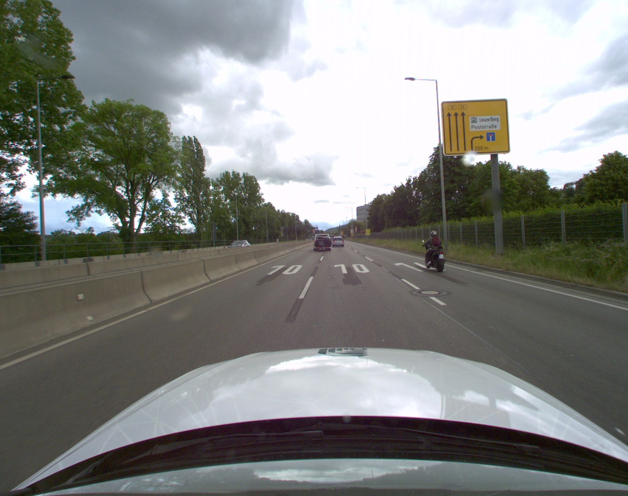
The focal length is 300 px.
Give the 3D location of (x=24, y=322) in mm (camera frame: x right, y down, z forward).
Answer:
(-4260, 1076, 4903)

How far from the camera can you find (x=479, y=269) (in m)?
12.1

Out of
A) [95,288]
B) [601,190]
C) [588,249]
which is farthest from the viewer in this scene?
[601,190]

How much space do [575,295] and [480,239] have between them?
1487 centimetres

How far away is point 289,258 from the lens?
22677 mm

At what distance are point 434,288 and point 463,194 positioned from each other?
35.0m

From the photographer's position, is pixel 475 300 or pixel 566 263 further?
pixel 566 263

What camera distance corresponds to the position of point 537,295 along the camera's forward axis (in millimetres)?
6629

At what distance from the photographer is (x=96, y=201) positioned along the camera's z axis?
28.6 metres

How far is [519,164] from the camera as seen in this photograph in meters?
50.2

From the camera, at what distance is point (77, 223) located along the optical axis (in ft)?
116

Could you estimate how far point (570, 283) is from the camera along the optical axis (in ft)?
24.4

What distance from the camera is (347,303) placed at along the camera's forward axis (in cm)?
697

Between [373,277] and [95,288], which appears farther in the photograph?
[373,277]

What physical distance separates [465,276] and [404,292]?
3.69 m

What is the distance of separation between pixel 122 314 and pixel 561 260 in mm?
12025

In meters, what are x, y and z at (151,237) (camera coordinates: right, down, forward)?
(-24.95, -1.65, 49.09)

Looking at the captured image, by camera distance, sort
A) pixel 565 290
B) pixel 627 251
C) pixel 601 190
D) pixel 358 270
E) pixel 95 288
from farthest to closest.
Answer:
pixel 601 190 → pixel 358 270 → pixel 627 251 → pixel 565 290 → pixel 95 288

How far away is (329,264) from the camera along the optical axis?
54.9 feet

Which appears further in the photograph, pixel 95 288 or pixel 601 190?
pixel 601 190

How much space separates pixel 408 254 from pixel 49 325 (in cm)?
2182

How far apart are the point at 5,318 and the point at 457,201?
130 ft

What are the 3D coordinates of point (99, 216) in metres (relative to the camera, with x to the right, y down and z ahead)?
(-19.18, -2.89, 28.74)
